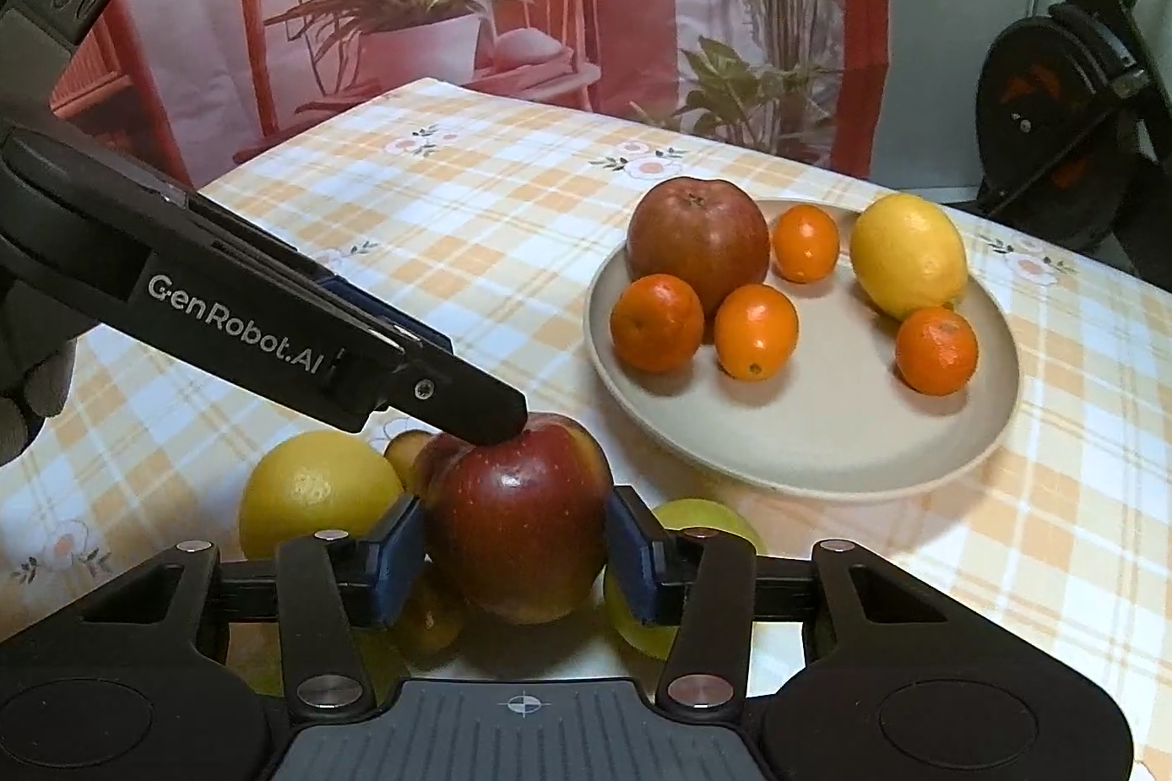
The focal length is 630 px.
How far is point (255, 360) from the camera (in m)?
0.103
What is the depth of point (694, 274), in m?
0.254
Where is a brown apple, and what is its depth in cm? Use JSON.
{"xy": [698, 238], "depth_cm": 25.1}
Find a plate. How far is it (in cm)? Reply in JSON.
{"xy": [842, 445], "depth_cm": 21.9}
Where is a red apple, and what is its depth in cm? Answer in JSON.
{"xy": [521, 521], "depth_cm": 13.2}
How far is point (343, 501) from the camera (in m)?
0.181
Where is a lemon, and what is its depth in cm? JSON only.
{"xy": [909, 255], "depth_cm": 23.4}
